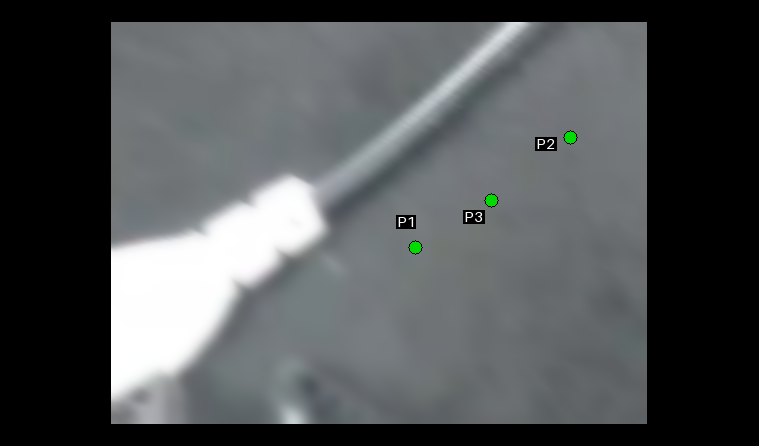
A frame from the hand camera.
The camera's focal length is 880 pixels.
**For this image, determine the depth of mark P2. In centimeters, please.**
13.4 cm

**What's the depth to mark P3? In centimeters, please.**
13.2 cm

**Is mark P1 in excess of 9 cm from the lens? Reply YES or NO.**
YES

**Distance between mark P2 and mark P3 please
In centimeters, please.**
1.5 cm

